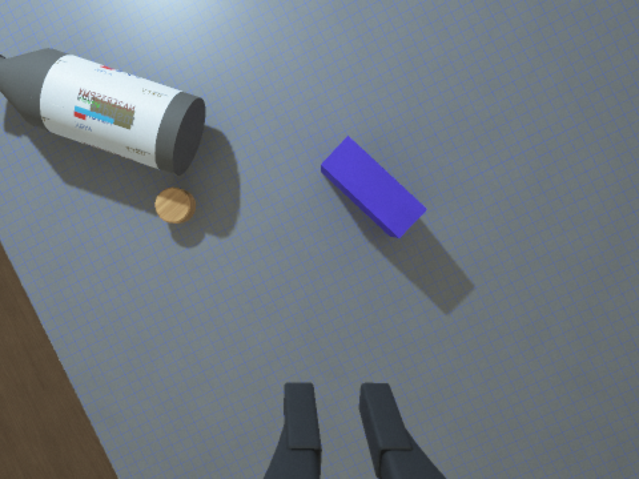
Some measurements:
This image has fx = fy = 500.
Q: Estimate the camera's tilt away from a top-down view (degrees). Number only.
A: 2
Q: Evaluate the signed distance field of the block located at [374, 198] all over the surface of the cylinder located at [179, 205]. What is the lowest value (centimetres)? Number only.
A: 11.4
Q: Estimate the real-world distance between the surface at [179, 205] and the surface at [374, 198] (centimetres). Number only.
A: 16.4
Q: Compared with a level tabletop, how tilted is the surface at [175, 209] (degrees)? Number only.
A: 0
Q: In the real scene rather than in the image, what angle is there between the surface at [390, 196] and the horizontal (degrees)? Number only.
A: 0
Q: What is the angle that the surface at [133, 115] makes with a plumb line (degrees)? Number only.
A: 90
